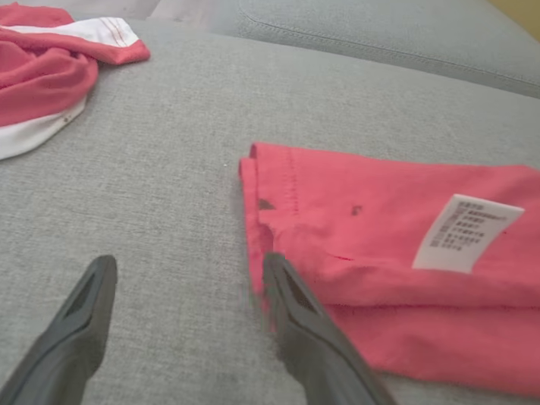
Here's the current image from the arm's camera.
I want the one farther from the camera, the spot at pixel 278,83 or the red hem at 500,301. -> The spot at pixel 278,83 is deeper.
